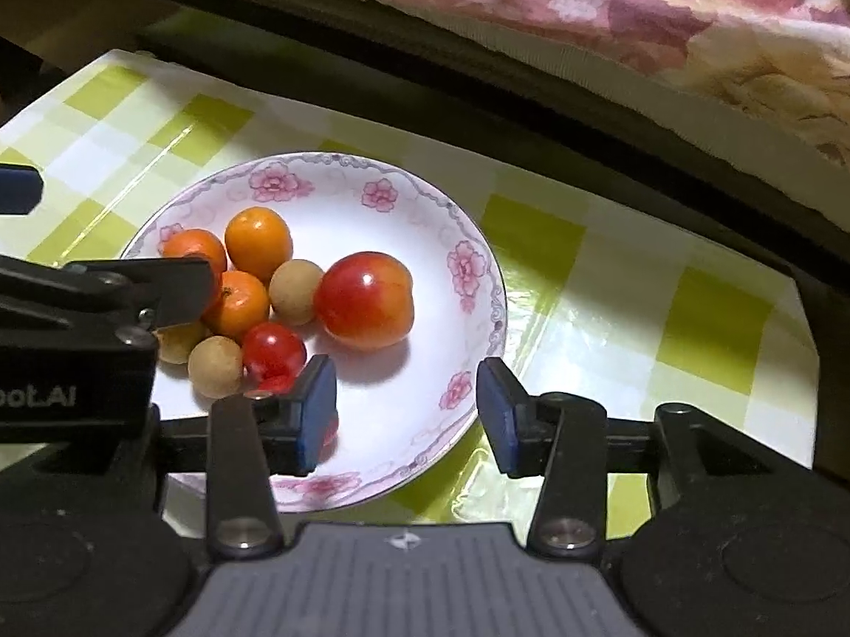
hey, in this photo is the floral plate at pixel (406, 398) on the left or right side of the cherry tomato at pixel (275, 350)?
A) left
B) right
B
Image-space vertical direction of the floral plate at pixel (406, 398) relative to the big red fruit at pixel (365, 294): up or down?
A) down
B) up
A
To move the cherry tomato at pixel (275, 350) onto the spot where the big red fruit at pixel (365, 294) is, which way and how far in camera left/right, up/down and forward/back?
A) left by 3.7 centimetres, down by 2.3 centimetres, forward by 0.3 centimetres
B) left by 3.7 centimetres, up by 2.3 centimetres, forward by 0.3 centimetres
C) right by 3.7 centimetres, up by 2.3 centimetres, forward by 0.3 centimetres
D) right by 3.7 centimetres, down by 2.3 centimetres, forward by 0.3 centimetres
C
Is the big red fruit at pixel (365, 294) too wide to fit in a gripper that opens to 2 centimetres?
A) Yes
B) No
A
